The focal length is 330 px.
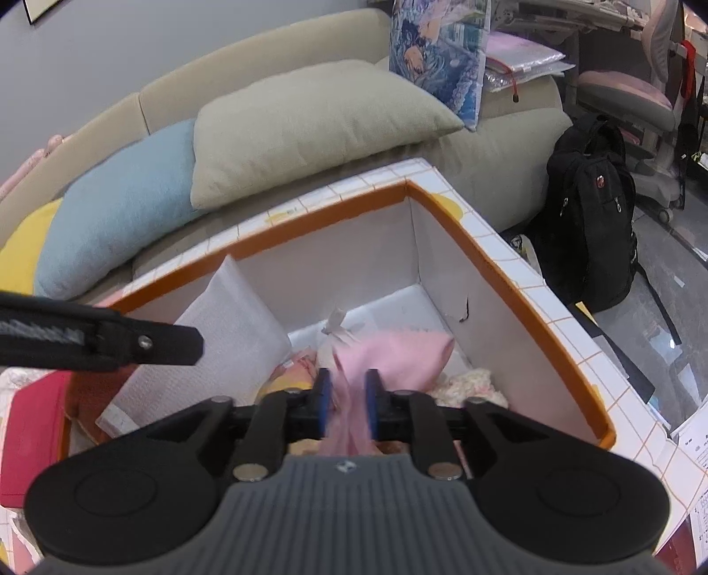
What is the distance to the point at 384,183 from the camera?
17.50 inches

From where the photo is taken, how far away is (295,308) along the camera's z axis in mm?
286

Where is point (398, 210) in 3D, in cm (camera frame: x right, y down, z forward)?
(3.7, -6.8, 24.6)

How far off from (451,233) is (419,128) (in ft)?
1.178

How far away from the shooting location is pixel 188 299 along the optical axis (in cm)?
24.0

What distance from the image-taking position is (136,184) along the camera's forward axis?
47.2cm

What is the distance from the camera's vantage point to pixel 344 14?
0.885 meters

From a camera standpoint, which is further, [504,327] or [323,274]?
[323,274]

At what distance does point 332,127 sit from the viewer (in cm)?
44.7

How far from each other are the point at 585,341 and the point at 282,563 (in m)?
0.319

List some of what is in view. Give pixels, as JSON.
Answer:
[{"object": "orange-rimmed box", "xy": [500, 261]}]

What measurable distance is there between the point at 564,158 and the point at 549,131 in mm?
101

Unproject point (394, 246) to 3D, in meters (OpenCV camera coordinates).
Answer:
(0.037, -0.044, 0.270)

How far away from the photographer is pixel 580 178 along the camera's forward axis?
498 mm

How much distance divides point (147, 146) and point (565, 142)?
0.912 metres

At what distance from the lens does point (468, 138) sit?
562 millimetres

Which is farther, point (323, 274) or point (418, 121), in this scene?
point (418, 121)

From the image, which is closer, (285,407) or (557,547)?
(557,547)
